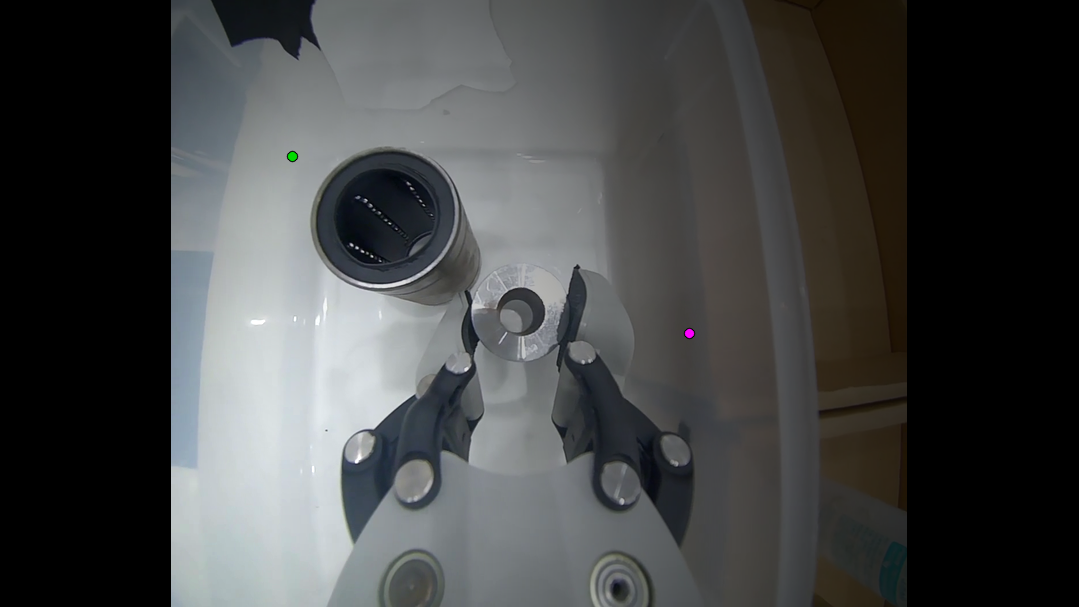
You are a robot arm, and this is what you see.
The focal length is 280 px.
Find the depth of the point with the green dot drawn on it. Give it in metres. 0.14 m
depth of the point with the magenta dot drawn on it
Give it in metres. 0.10 m
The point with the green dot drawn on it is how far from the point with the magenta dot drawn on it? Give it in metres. 0.21 m
